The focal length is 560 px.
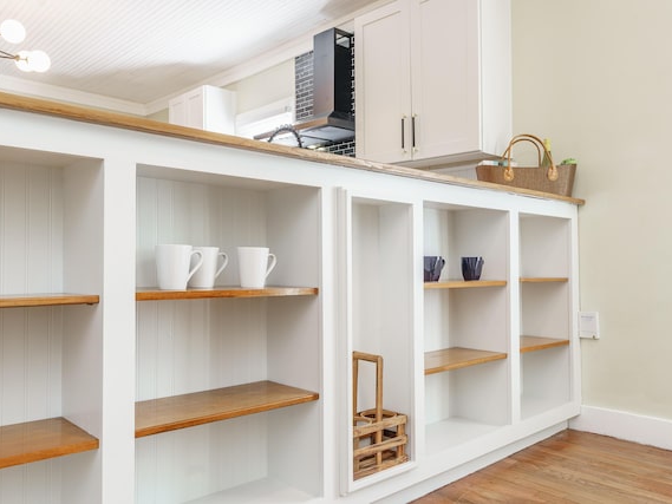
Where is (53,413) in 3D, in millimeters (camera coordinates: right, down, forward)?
(-697, 400, 1395)

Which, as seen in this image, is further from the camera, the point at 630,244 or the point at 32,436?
the point at 630,244

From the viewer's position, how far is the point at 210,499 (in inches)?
63.3

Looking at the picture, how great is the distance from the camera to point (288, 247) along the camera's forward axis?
173cm

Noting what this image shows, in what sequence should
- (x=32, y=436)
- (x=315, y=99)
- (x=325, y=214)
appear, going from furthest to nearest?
(x=315, y=99) > (x=325, y=214) > (x=32, y=436)

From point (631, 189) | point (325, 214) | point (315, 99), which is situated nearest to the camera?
point (325, 214)

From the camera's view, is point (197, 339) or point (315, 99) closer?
point (197, 339)

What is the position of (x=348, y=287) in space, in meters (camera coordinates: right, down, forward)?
(0.04, 0.10, 1.65)

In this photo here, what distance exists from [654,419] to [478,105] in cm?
164

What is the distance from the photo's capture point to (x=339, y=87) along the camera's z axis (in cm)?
370

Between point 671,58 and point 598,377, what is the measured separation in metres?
1.45

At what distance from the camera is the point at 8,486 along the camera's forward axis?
1334 mm

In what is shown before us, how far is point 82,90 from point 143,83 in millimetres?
703

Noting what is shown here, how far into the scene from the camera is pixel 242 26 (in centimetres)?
415

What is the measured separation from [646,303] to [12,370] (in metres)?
2.43

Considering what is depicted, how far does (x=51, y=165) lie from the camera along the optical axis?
1383 mm

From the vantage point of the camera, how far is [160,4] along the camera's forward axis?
382cm

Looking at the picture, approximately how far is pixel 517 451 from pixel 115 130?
1.96 meters

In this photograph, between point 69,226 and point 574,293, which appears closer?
point 69,226

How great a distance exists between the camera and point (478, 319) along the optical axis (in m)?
2.40

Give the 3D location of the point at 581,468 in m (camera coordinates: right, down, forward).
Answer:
(0.92, 0.81, 2.12)

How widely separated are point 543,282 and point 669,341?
580 millimetres

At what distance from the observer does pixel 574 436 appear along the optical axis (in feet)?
8.40
